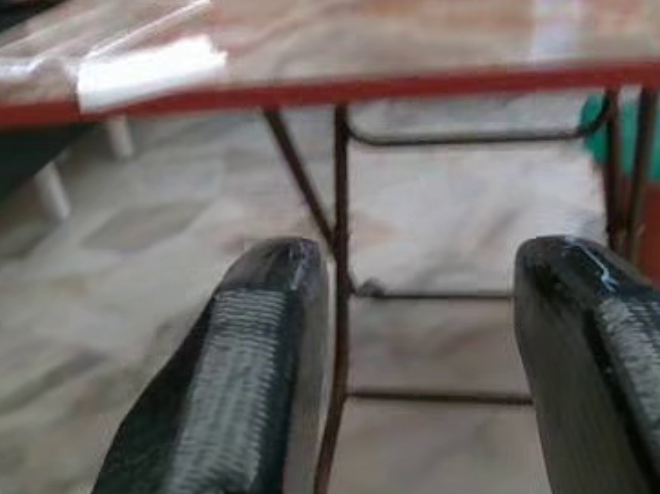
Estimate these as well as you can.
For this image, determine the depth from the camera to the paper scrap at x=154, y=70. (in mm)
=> 511 mm, roughly.
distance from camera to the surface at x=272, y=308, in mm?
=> It's roughly 73 mm from the lens.
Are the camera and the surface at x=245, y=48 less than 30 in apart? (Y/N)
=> Y.
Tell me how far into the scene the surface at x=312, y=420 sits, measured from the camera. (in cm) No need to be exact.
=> The depth is 8 cm.
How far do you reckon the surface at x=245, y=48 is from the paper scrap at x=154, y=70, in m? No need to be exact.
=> approx 0.07 m
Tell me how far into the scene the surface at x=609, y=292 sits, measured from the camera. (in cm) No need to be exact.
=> Close to 8 cm.
